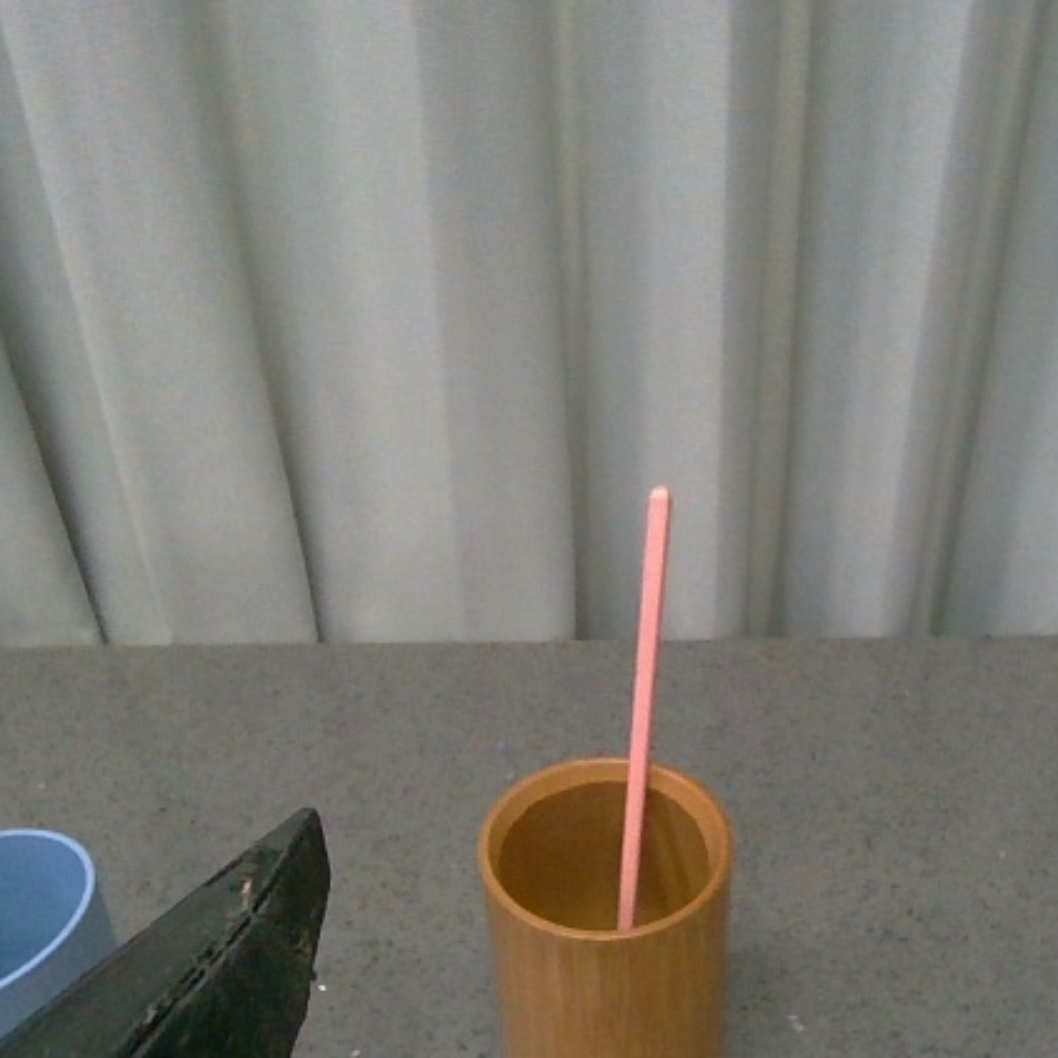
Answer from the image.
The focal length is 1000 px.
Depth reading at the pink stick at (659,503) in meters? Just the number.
0.336
